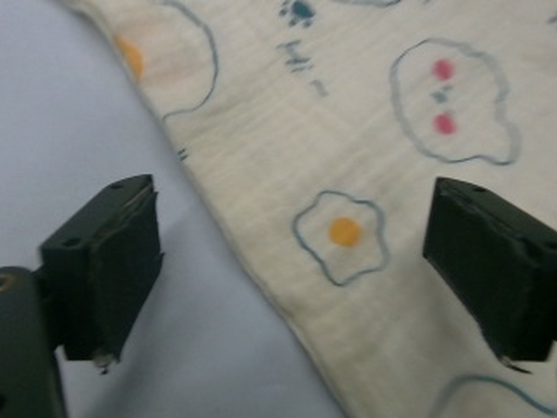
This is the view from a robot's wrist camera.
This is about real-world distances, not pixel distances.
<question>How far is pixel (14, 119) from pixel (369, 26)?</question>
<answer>140 mm.</answer>
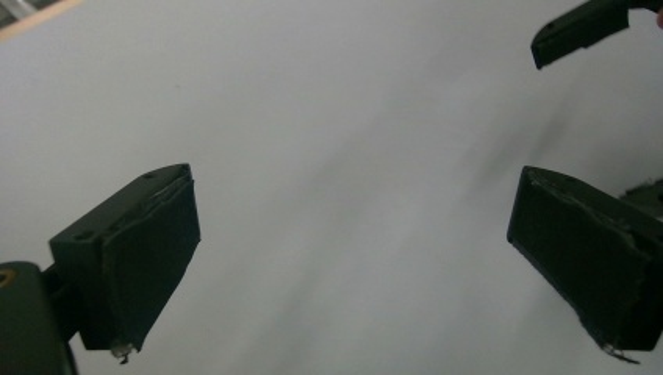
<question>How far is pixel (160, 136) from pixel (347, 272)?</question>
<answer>157 mm.</answer>
